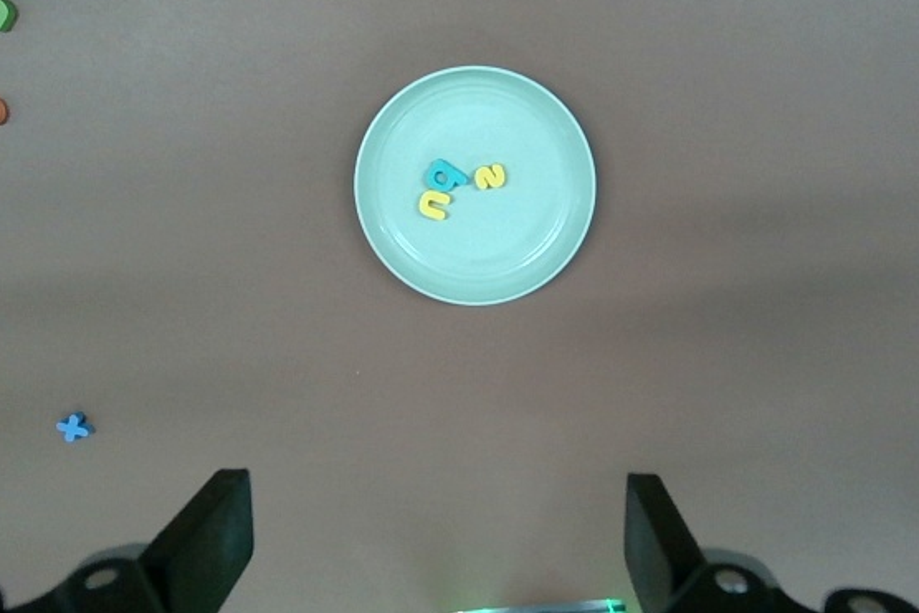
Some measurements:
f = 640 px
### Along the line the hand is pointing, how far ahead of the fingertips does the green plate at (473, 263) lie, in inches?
About 15.8 in, forward only.

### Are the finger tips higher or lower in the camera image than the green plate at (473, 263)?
The finger tips are lower in the camera image.

